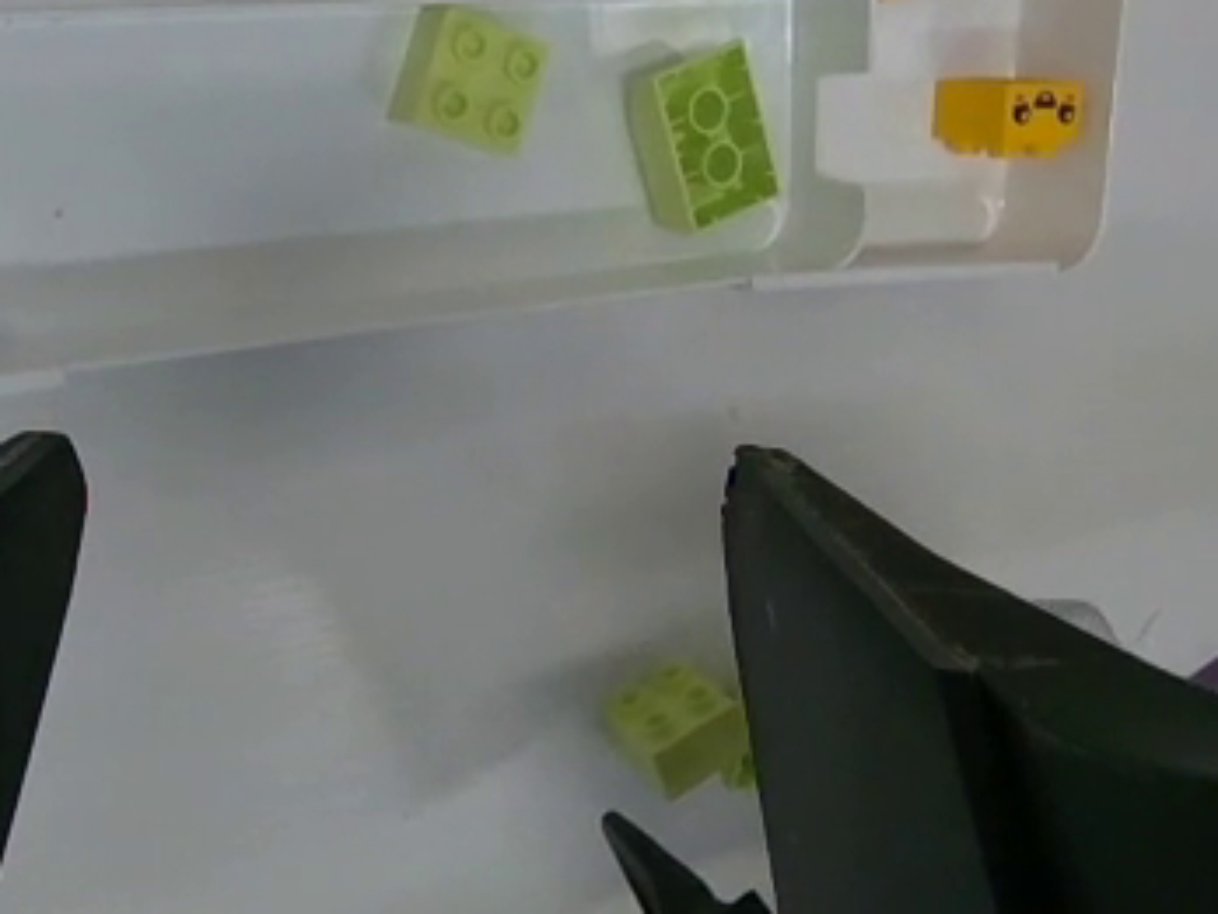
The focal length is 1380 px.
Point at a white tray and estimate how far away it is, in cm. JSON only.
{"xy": [117, 148], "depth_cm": 34.5}
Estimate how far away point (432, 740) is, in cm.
41.8
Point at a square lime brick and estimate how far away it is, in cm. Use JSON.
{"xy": [467, 85], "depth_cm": 35.9}
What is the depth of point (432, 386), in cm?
39.6
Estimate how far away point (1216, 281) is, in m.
0.523
